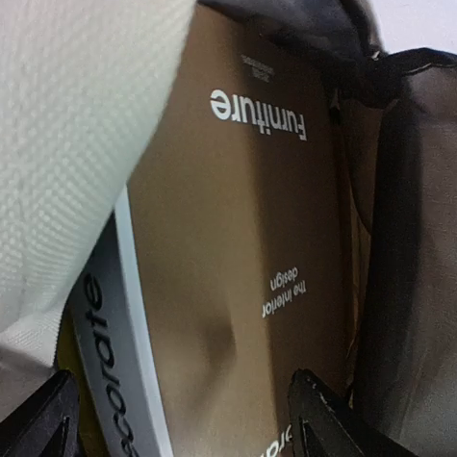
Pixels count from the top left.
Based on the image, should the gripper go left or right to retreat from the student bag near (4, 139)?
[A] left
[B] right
[B]

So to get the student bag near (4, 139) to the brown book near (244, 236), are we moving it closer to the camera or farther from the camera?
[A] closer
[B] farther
[B]

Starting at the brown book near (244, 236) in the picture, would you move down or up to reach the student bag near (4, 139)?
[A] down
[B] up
[B]

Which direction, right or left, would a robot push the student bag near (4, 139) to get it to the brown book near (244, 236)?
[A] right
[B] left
[A]

